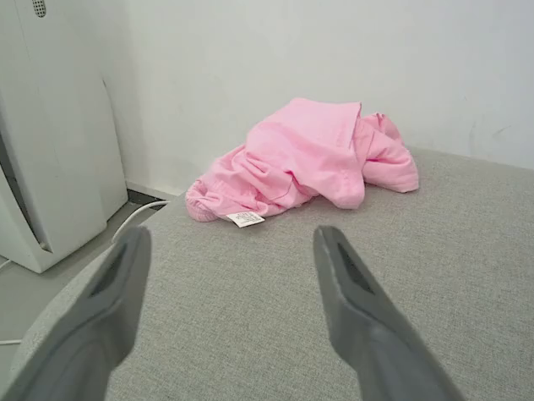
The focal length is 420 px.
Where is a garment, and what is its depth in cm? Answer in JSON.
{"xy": [318, 149], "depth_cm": 40.7}
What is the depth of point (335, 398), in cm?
25.1
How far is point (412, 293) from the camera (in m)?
0.305
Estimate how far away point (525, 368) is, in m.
0.249
